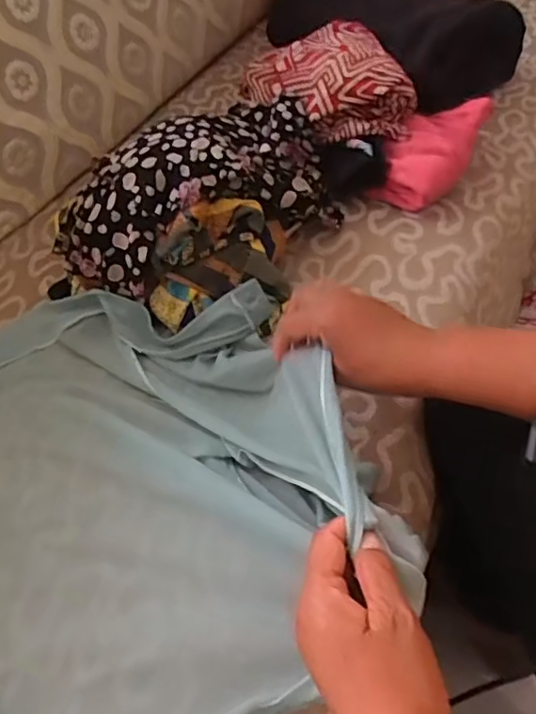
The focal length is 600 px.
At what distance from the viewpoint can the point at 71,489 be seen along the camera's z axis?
50.0cm

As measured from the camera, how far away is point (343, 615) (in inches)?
12.34

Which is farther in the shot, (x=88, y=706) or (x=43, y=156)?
(x=43, y=156)

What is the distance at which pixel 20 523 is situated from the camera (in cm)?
48.6

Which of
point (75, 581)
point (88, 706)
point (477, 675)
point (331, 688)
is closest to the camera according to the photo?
point (331, 688)

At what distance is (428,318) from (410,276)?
5.9 centimetres

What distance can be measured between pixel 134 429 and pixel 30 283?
29.4 cm

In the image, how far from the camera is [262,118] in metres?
0.686

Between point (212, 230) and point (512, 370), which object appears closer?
point (512, 370)

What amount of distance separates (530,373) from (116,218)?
0.402m

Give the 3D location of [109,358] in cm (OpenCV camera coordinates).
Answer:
(-16.2, 0.1, 60.5)

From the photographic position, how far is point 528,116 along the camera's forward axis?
2.672 feet

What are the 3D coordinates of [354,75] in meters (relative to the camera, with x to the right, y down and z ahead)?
(0.097, -0.317, 0.675)

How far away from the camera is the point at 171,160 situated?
57.7 centimetres

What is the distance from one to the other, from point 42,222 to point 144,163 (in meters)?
0.249

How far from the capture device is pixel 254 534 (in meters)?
0.446

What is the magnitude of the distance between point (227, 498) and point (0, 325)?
1.173ft

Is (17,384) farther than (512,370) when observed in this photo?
Yes

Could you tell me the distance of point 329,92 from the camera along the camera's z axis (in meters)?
0.679

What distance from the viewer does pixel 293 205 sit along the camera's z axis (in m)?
0.645

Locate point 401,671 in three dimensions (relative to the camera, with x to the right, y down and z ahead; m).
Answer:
(0.062, 0.148, 0.290)

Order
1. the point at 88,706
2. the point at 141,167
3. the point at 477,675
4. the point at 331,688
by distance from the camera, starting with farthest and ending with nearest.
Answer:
the point at 477,675 → the point at 141,167 → the point at 88,706 → the point at 331,688

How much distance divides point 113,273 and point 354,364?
293 millimetres
